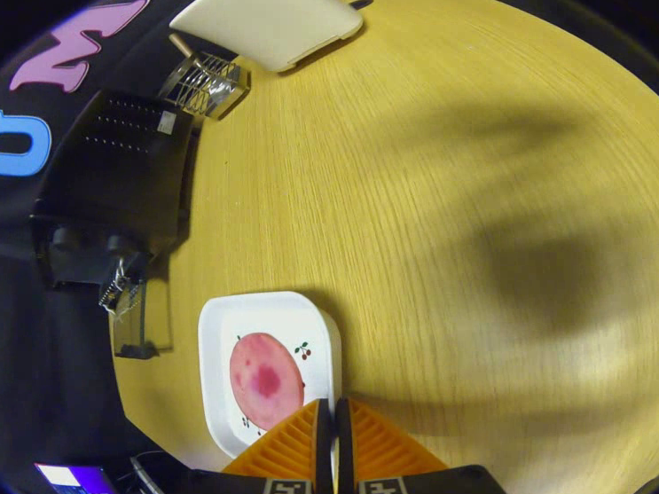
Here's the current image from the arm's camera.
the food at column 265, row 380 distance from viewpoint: 184 mm
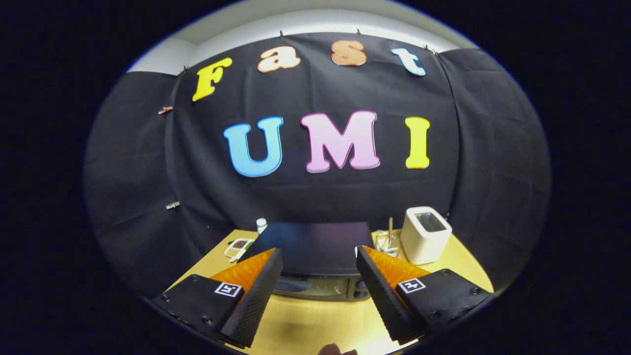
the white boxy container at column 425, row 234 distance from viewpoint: 356 mm
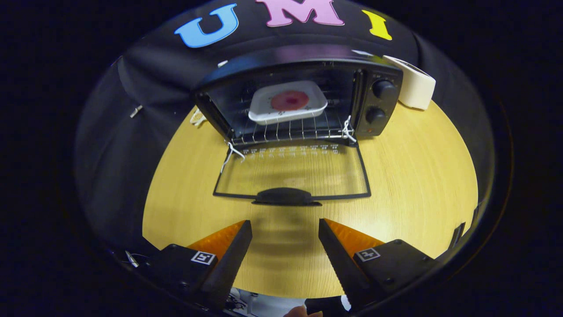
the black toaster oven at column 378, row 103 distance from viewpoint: 172 mm
